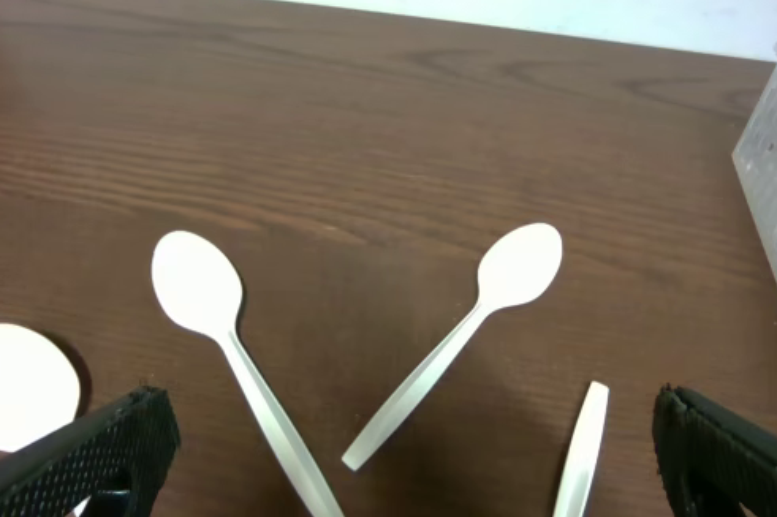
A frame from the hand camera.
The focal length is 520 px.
[INFO] fingertip-to-spoon located at column 519, row 264 lateral offset: right 0.060 m
[INFO] gripper advance needed to reach the spoon located at column 519, row 264: 0.172 m
[INFO] depth at the handle located at column 413, row 389: 0.230 m
